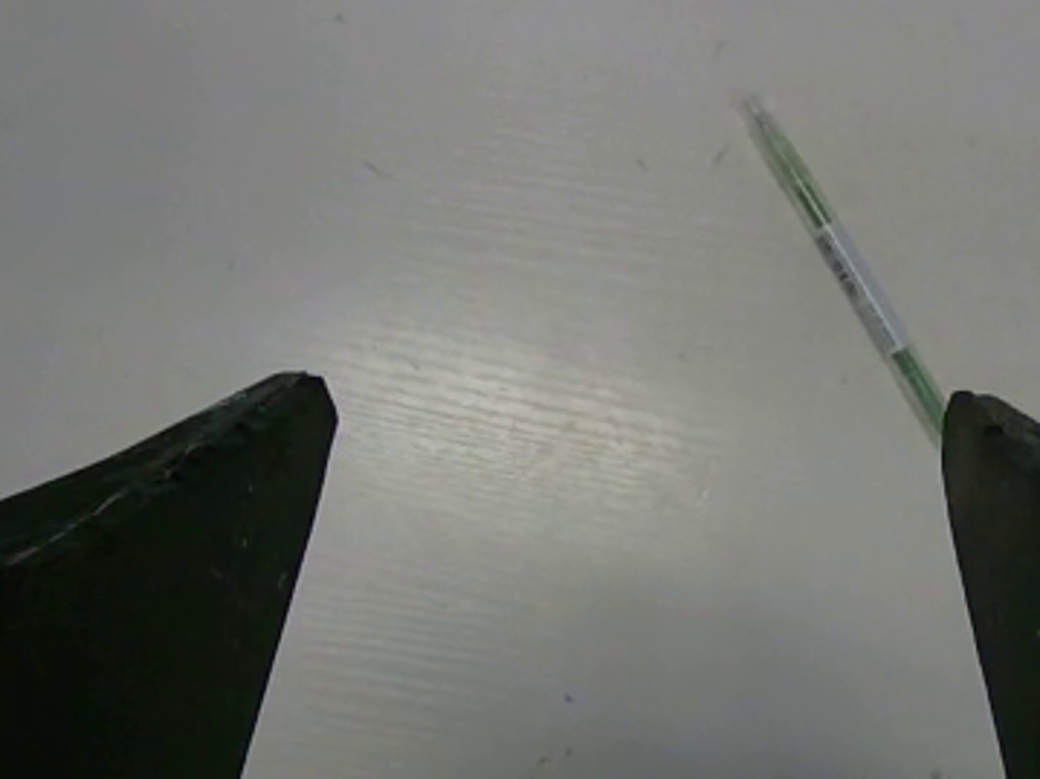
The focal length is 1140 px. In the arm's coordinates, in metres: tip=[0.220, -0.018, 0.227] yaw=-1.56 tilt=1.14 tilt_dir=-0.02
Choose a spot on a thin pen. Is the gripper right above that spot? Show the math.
Thin pen: at (847, 270)
Going straight down, the gripper lands at: (615, 507)
Gap right in the image ≈ 0.075 m
Gap up in the image ≈ 0.077 m
Image right, in the arm's axes = (cos(yaw), sin(yaw)) = (cos(-1.56), sin(-1.56)) = (0.011, -1.000)
Image up, in the arm's axes = (-sin(yaw), cos(yaw)) = (1.000, 0.011)
Move = gap right × image right + gap up × image up = 0.075 × (0.011, -1.000) + 0.077 × (1.000, 0.011) = (0.078, -0.074) m
New position = tip + move = (0.220, -0.018) + (0.078, -0.074) = (0.298, -0.092) m
Distance to move = √(0.078² + (-0.074)²) = 0.108 m
Lined up (within 0.02 m)? 0.108 ≥ 0.02, so no
